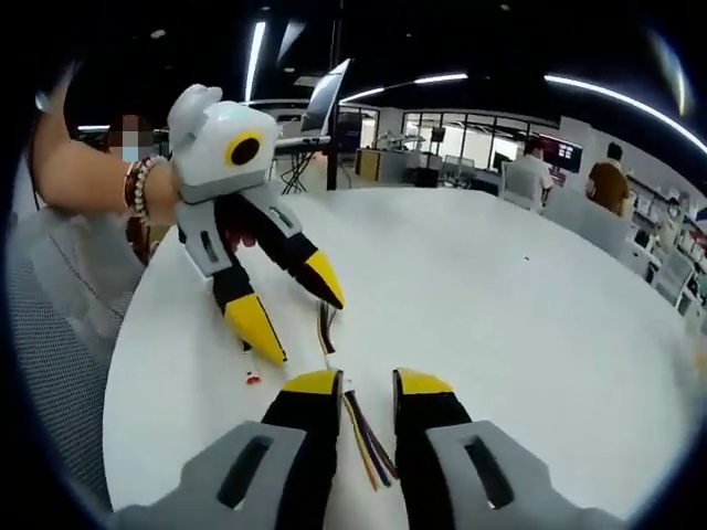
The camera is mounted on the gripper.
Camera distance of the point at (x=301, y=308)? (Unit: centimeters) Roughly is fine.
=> Looks like 21 cm.
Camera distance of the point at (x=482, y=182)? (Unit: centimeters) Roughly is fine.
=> Looks like 386 cm.
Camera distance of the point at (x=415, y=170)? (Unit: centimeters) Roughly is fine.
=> Looks like 468 cm.
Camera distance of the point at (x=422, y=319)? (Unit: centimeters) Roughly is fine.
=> Looks like 21 cm.
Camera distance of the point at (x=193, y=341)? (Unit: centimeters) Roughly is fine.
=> Looks like 16 cm.
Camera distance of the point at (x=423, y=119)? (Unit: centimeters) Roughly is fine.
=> Looks like 515 cm.
